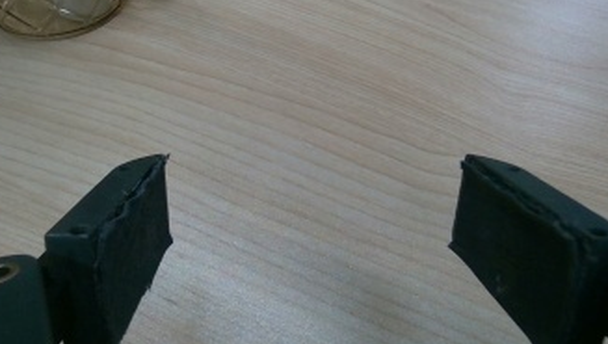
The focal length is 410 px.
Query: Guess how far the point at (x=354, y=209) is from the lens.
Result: around 14.9 cm
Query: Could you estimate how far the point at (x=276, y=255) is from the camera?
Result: around 13.6 cm
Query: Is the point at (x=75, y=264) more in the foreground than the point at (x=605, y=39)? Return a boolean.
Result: true
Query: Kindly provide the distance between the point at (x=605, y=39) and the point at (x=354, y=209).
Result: around 17.7 cm
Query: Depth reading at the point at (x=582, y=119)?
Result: around 18.5 cm
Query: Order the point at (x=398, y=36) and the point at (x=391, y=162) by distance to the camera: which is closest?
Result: the point at (x=391, y=162)
